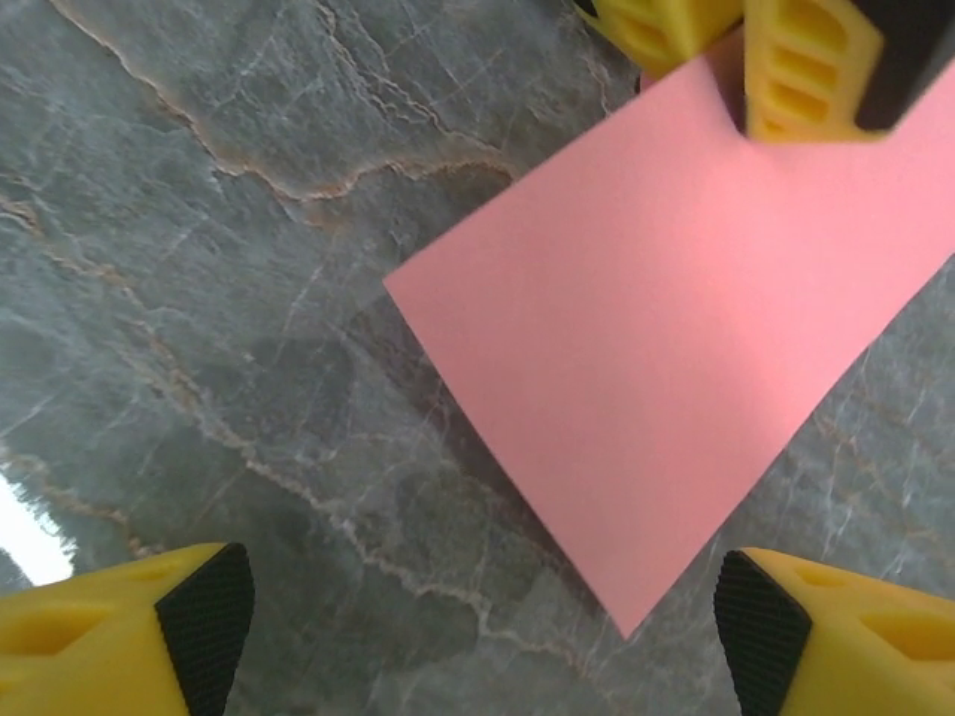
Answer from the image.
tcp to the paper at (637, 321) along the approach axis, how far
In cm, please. 3.9
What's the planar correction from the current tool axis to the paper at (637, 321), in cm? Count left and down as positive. [-3.0, -2.7]
